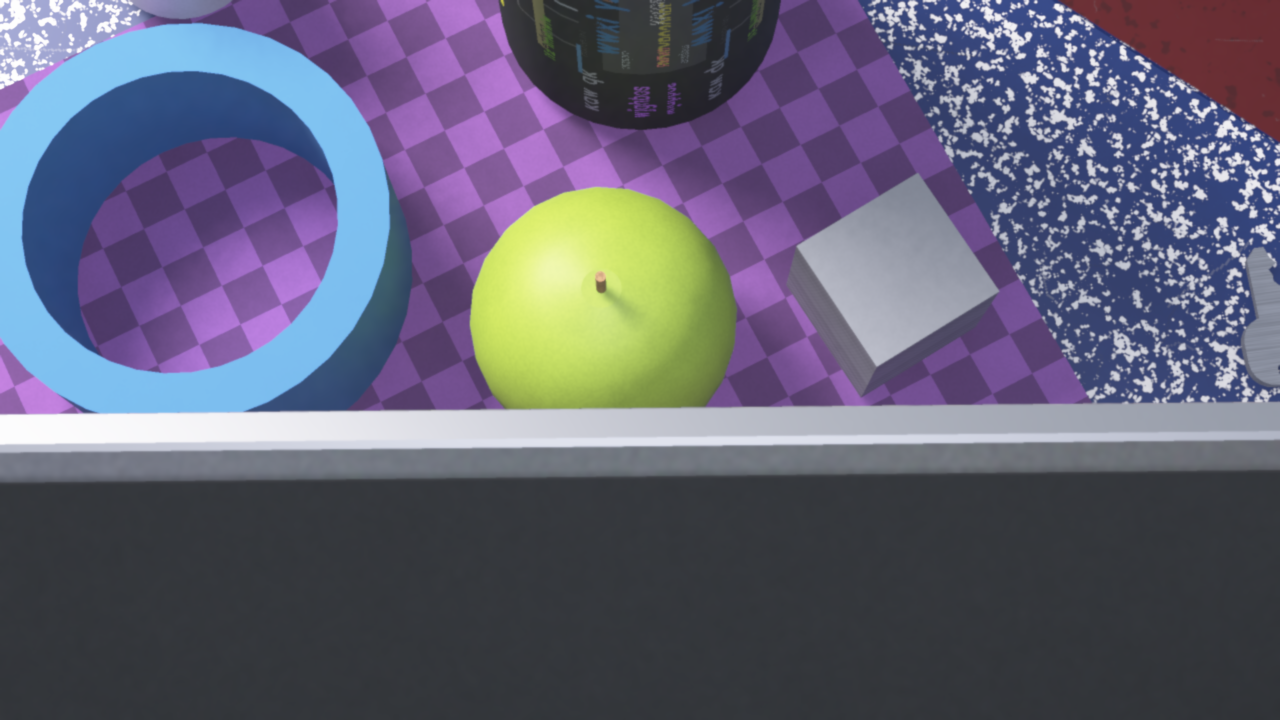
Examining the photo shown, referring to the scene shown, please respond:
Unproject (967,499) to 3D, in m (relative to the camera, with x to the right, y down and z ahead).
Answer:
(0.055, 0.023, 0.329)

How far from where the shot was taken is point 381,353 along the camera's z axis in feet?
1.65

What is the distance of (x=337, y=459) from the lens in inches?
12.61

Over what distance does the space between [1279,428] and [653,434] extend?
10.2 centimetres

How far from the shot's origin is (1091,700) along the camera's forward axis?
37.8 cm

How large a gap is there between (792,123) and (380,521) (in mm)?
231

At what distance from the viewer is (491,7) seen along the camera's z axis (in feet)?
1.75

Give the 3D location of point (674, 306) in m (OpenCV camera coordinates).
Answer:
(0.008, -0.012, 0.457)

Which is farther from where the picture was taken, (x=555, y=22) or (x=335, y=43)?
(x=335, y=43)

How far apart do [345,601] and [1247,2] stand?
1.05 metres

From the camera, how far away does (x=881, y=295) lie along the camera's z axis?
479mm

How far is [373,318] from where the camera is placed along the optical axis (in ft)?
1.57

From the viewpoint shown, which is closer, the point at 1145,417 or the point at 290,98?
the point at 1145,417

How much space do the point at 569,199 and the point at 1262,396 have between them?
0.19 meters

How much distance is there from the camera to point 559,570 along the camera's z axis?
344 millimetres

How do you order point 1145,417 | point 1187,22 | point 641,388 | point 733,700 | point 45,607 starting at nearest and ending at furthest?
point 1145,417, point 45,607, point 733,700, point 641,388, point 1187,22

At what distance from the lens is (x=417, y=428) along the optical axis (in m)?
0.32
